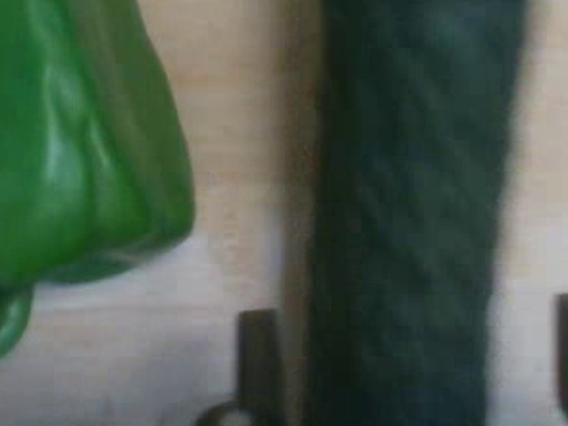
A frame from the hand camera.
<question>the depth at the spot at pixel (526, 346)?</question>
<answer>About 24.2 cm from the camera.</answer>
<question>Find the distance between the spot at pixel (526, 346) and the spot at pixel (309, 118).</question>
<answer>Roughly 6.4 cm in a straight line.</answer>
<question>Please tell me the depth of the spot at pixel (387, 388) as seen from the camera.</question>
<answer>Approximately 21.1 cm.</answer>
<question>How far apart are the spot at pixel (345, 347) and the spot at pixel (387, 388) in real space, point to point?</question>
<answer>Best guess: 1.0 cm.</answer>
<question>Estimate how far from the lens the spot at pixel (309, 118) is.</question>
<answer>Looks like 24.2 cm.</answer>
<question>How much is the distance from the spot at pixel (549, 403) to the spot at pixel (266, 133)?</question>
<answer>It comes to 7.9 cm.</answer>
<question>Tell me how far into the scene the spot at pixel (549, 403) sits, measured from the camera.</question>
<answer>It's 24.1 cm away.</answer>
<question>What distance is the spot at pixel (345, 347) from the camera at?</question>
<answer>21.4 cm.</answer>
